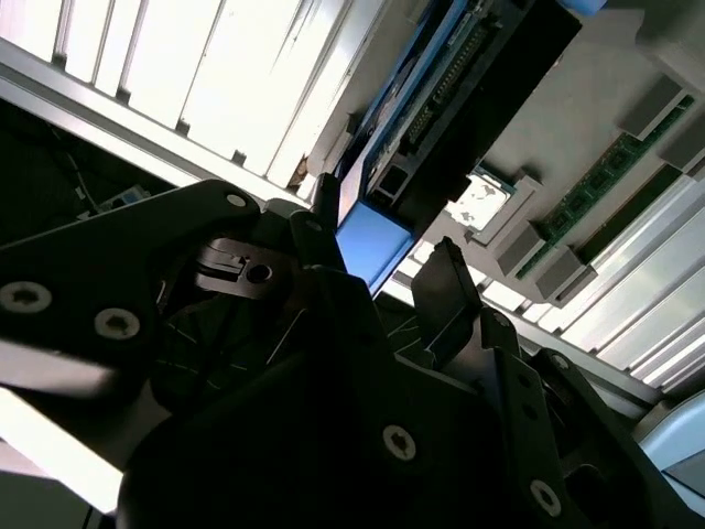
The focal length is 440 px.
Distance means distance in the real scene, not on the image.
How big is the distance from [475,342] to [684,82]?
9.7cm

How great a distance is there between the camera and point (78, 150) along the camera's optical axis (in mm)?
1145

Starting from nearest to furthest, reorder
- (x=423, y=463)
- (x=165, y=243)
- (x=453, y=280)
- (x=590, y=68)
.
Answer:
1. (x=423, y=463)
2. (x=165, y=243)
3. (x=453, y=280)
4. (x=590, y=68)

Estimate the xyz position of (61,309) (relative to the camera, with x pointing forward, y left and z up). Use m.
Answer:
(0.062, 0.042, -0.007)

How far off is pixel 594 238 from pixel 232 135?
25.0cm

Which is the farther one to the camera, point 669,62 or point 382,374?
point 669,62

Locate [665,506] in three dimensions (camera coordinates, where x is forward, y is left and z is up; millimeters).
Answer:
(85, -62, -48)

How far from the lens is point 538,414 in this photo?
0.281 ft

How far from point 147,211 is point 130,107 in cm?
22.7

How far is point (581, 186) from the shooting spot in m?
0.27

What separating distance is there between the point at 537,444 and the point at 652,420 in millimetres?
383

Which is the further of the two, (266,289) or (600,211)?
(600,211)

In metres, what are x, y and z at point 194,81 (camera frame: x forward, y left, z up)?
(0.264, 0.096, 0.110)

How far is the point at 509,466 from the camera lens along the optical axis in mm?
71

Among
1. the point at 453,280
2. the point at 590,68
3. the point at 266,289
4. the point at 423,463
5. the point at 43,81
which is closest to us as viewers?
the point at 423,463

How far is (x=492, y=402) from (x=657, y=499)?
0.118 ft

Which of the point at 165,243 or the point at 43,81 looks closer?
the point at 165,243

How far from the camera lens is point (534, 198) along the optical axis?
274mm

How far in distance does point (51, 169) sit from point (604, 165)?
1344 mm

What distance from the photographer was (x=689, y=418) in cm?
34.6

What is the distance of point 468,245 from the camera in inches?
11.61

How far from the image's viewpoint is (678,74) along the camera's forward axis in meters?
0.12

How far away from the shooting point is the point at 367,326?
3.30 inches
